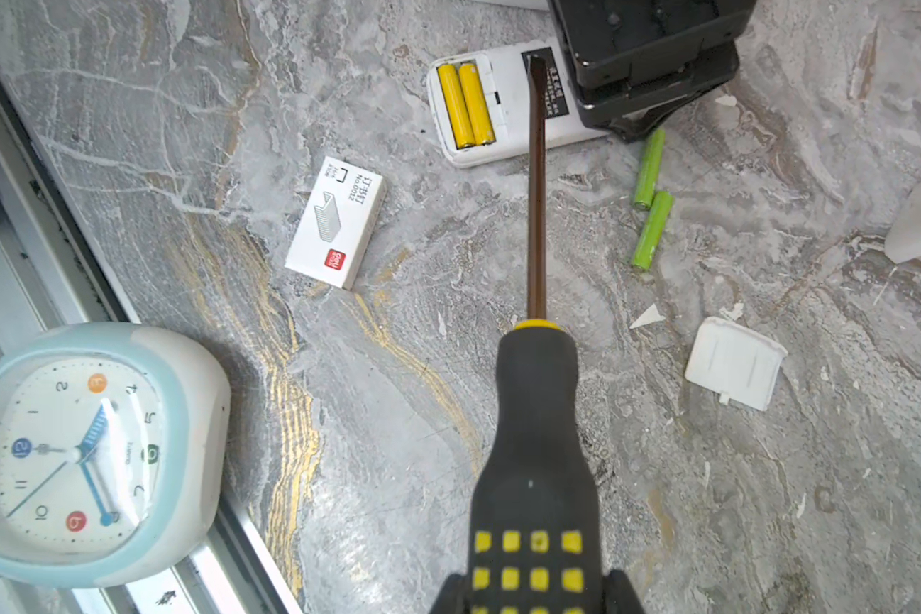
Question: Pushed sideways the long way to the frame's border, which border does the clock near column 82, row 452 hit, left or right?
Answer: Right.

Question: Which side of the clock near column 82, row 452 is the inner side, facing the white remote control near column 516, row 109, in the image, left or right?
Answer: Right.

